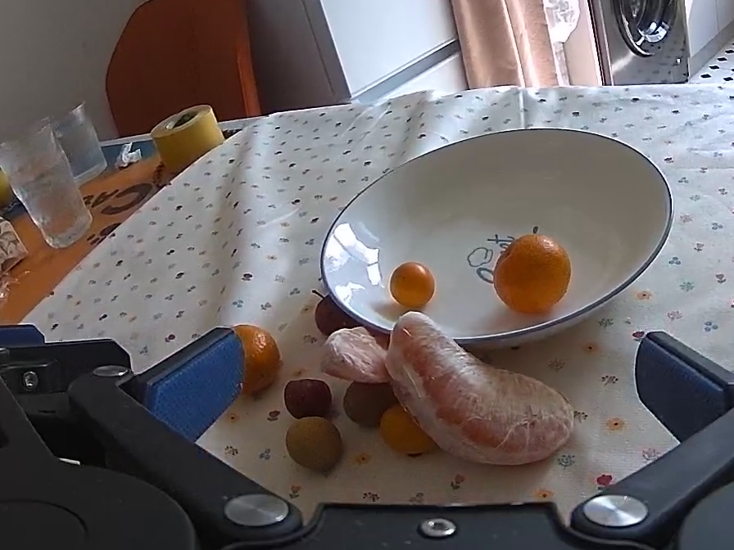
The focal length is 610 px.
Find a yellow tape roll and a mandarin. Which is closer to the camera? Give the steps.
Yellow tape roll: at (186, 133), depth: about 64.7 cm
Mandarin: at (530, 272), depth: about 30.4 cm
Compare the depths: 30.4 < 64.7
Answer: mandarin
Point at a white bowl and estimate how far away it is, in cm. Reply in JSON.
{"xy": [585, 172], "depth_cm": 39.8}
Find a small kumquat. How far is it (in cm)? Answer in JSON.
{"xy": [413, 285], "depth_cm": 34.2}
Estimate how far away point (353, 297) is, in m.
0.336
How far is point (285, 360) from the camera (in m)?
0.344
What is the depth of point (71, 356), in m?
0.175
